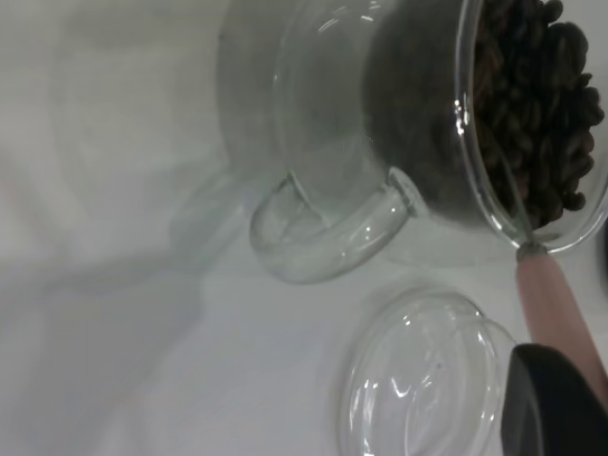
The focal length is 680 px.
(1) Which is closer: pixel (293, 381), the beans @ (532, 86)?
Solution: the beans @ (532, 86)
